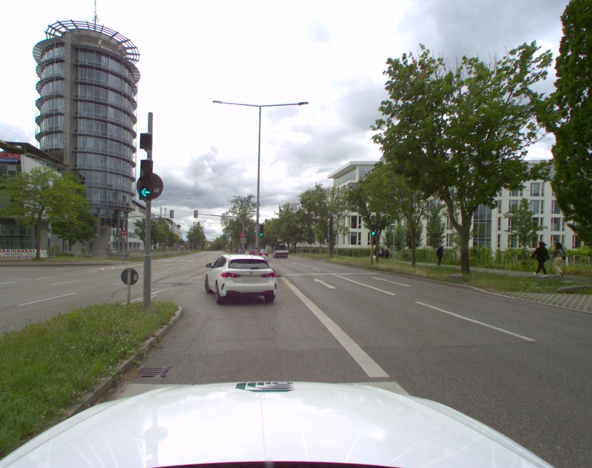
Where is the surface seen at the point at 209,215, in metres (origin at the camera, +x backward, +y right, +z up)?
(-42.69, -10.96, 2.25)

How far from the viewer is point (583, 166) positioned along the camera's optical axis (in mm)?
19581

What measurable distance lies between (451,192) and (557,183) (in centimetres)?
504

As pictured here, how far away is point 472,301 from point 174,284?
1231cm

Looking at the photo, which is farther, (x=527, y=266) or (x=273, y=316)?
(x=527, y=266)

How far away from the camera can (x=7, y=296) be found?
37.9 ft

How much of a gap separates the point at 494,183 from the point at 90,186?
236 ft

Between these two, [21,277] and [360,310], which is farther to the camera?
[21,277]

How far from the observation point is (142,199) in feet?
23.7

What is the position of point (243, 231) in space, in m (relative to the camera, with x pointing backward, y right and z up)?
(-49.66, -7.82, 0.37)

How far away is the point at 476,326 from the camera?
24.0ft

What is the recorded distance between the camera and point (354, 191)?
31671 millimetres

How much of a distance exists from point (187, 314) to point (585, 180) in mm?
19493

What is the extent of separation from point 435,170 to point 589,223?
844 cm

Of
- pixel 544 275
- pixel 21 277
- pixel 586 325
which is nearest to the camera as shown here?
pixel 586 325

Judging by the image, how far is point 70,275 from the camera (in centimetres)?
2170

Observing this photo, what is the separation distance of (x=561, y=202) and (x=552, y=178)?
1.35 metres

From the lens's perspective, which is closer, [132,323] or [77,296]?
[132,323]

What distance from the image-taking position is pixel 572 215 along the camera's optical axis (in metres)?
19.9

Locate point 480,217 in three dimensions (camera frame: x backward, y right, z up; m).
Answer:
(-70.31, 34.17, 3.02)

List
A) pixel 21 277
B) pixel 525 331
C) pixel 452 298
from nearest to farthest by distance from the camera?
pixel 525 331
pixel 452 298
pixel 21 277

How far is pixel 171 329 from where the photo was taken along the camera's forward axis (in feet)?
22.1

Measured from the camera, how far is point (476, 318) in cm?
819
